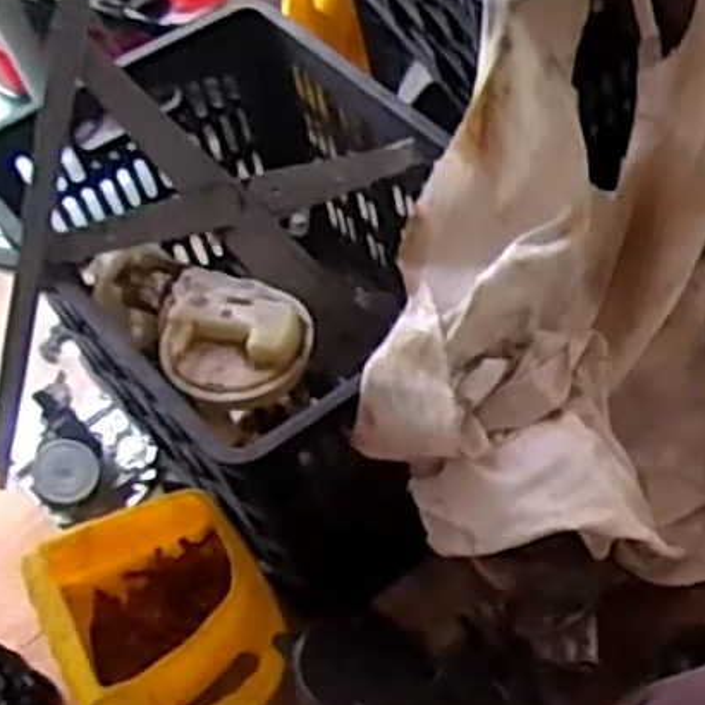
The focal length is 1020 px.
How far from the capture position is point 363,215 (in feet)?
3.993

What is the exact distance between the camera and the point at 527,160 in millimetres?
907

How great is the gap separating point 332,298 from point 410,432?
0.203 metres

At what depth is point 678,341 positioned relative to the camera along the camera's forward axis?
1.018 meters

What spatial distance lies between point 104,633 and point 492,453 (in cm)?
41.1

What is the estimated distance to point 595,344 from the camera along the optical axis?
0.884 metres

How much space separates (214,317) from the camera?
892 millimetres

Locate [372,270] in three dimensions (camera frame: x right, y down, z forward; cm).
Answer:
(2.9, -9.5, 129.9)

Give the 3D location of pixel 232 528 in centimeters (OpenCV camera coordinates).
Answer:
(-10.6, 16.1, 94.0)

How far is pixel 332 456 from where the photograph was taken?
84.8 cm

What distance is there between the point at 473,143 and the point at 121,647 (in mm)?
533

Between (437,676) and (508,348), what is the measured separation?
0.288m

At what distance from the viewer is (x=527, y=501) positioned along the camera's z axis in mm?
771

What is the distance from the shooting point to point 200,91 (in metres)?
1.225

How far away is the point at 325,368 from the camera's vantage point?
985 mm

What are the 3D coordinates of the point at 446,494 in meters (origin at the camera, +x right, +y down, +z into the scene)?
(0.074, 0.112, 0.805)

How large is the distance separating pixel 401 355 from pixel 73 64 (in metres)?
0.353
